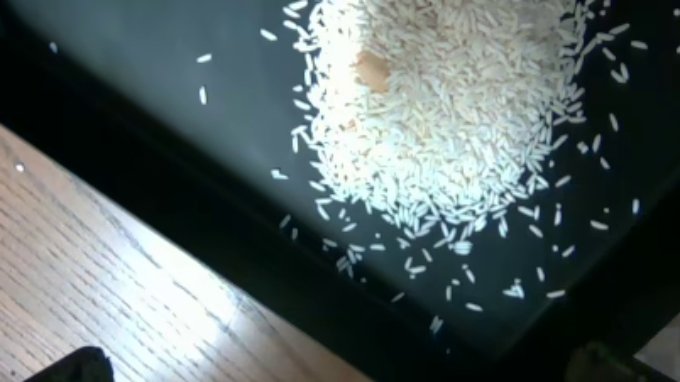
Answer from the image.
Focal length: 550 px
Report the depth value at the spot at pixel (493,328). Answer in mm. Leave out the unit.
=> 233
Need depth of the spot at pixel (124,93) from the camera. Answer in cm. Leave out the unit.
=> 21.0
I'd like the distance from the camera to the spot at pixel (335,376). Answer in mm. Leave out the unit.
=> 248
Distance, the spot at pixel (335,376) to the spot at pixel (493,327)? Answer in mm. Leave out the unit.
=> 73
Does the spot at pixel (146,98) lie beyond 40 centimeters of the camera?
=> No.
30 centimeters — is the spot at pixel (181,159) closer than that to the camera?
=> Yes.
